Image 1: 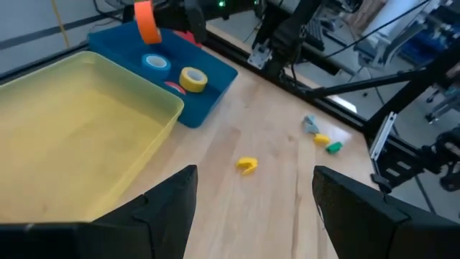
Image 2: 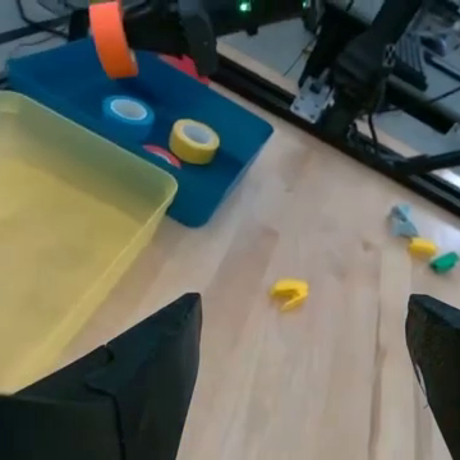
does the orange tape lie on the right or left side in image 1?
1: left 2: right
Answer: 1
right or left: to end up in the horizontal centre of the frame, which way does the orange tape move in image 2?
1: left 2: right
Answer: 2
